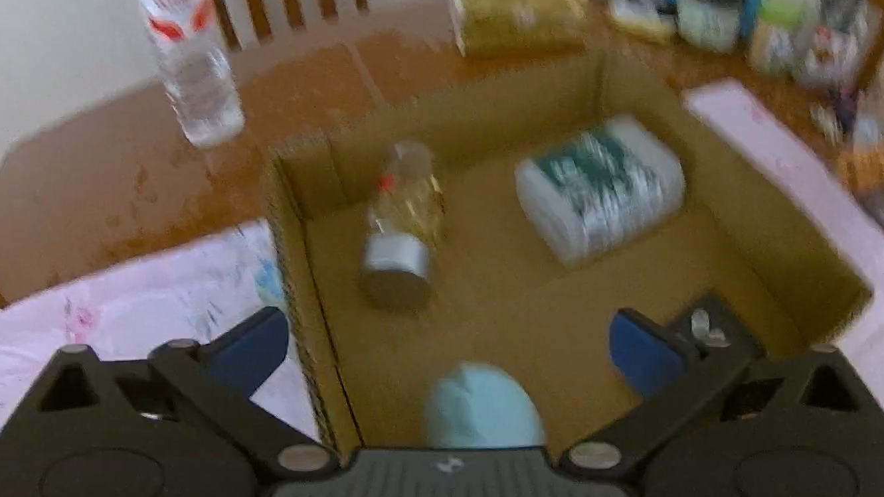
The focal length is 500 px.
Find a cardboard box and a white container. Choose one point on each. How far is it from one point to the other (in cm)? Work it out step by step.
Cardboard box: at (505, 304), depth ≈ 26.4 cm
White container: at (608, 184), depth ≈ 26.3 cm
Difference across the image ≈ 8.7 cm
Depth difference = 26.4 - 26.3 = 0.1 cm
Distance = √(difference across the image² + depth difference²) = √(8.7² + 0.1²) = 8.7 cm
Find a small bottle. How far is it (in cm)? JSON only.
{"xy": [176, 2], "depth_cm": 31.3}
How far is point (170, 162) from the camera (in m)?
0.391
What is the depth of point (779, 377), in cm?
7.4
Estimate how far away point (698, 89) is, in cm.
42.2
